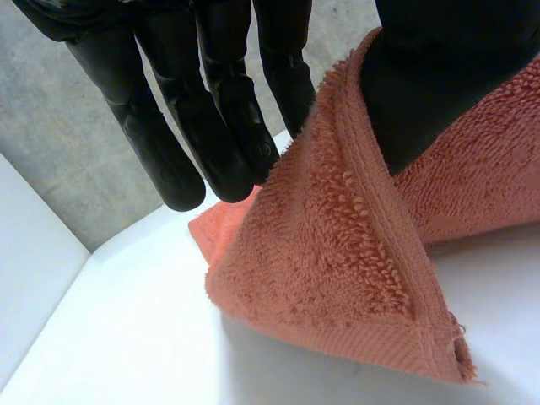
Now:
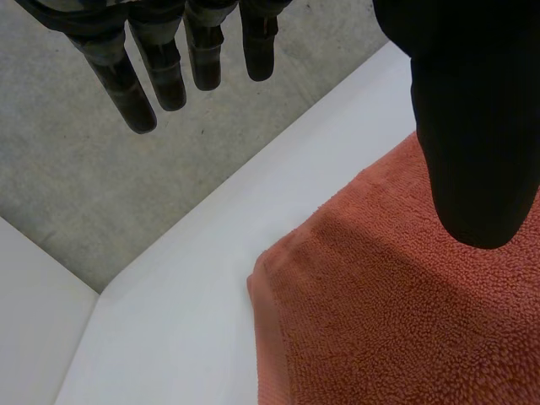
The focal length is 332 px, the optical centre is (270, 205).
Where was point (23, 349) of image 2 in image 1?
[13, 286]
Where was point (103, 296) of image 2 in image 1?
[94, 255]
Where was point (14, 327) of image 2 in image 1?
[8, 265]
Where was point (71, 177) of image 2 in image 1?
[82, 136]
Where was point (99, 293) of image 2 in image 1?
[91, 252]
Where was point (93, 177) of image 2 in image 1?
[103, 139]
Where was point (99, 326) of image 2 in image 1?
[87, 280]
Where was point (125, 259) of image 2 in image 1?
[121, 224]
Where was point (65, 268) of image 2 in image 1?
[62, 223]
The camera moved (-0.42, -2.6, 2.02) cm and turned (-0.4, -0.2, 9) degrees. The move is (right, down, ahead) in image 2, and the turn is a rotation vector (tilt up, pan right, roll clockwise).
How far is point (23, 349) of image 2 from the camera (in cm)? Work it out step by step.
Match in image 1: (13, 286)
Lens distortion: small
Without the rotation = (13, 286) rotated by (0.4, 0.2, -9) degrees = (31, 322)
Parallax in y = 322 - 349 = -27 px
Pixels from centre = 322 - 205 = 117 px
Depth = (focal length × move down - pixels from centre × move ahead) / parallax = (332 × (-2.6) - 117 × 2.02) / (-27) = (-863.2 - 236.34) / (-27) = -1099.54 / (-27) = 40.7 cm
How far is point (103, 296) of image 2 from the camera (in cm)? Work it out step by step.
Match in image 1: (94, 255)
Lens distortion: small
Without the rotation = (94, 255) rotated by (0.4, 0.2, -9) degrees = (105, 279)
Parallax in y = 279 - 296 = -17 px
Pixels from centre = 279 - 205 = 74 px
Depth = (focal length × move down - pixels from centre × move ahead) / parallax = (332 × (-2.6) - 74 × 2.02) / (-17) = (-863.2 - 149.48) / (-17) = -1012.68 / (-17) = 59.6 cm
